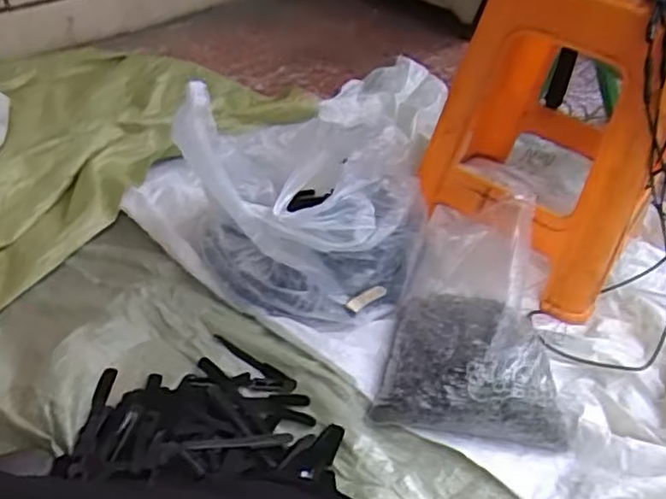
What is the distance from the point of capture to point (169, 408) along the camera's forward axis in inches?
30.68

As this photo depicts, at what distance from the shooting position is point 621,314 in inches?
42.66

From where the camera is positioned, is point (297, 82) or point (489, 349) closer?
point (489, 349)

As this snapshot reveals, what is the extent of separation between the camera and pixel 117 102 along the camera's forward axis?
1.252 meters

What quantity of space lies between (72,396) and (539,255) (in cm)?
71.9

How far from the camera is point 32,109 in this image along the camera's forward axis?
120.0 cm

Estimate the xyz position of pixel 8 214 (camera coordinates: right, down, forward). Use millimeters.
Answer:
(-483, -52, 976)

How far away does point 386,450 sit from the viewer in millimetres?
820

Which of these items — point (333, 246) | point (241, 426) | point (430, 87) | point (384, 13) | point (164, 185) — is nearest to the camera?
point (241, 426)

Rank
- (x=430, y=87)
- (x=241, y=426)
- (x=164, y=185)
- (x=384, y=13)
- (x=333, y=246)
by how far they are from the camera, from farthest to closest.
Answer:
(x=384, y=13) → (x=430, y=87) → (x=164, y=185) → (x=333, y=246) → (x=241, y=426)

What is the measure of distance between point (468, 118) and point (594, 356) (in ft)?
1.379

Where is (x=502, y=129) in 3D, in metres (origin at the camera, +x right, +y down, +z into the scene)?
(0.355, -0.252, 1.371)

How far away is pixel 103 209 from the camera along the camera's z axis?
103.1 centimetres

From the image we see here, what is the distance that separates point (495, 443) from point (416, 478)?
11.7 centimetres

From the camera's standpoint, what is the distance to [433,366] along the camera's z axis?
0.842 m

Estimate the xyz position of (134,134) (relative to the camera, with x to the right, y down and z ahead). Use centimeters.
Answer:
(-35.3, -20.5, 116.5)

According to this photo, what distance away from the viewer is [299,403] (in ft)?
2.782

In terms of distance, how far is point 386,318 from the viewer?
0.960 meters

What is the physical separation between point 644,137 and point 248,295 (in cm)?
61.4

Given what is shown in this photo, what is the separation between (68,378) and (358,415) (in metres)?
0.359

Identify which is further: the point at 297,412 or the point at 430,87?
the point at 430,87

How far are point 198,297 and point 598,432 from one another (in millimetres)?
573

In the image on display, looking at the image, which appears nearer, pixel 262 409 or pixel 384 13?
pixel 262 409
